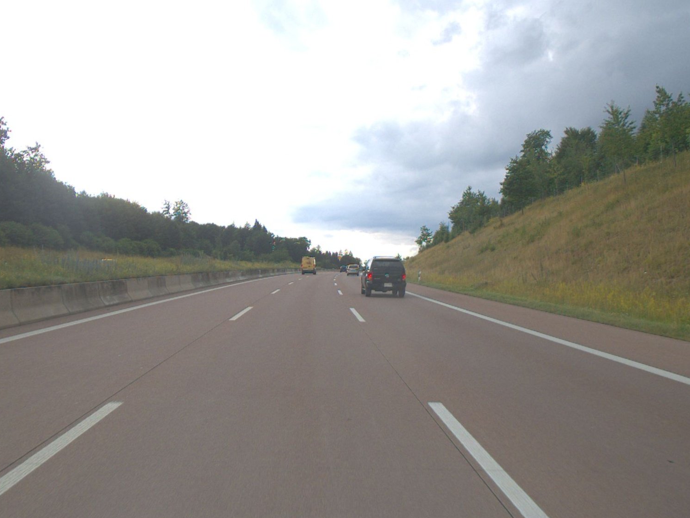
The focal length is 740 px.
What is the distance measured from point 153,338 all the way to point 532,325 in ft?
32.2

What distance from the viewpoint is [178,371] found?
10199mm

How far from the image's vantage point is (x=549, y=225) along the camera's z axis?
65.5m

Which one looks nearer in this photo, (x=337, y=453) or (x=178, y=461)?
(x=178, y=461)

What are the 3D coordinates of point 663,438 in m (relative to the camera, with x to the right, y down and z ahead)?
(2.87, 1.54, 6.82)

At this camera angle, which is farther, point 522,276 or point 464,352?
point 522,276

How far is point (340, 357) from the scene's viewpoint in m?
12.2

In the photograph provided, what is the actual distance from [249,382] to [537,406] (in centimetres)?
348

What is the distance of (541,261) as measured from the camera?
5003 centimetres

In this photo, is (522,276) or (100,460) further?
(522,276)

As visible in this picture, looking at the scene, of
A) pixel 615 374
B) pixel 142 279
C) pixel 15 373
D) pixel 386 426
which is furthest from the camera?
pixel 142 279

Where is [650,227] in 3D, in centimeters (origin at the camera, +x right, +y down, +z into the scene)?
(1627, -160, 4031)

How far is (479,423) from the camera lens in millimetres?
7212

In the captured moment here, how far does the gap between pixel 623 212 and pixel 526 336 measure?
115 feet

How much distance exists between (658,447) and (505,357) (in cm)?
612

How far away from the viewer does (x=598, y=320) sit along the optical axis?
69.1 feet

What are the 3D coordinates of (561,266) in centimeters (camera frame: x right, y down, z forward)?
(1251, 38, 4362)

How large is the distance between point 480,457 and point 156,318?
48.7 feet

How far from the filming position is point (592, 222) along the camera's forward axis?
5182 cm

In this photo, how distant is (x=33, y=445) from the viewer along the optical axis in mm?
5975

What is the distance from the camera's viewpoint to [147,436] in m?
6.42

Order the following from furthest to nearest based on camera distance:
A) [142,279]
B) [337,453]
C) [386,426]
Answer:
[142,279]
[386,426]
[337,453]

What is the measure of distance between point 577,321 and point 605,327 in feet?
5.67
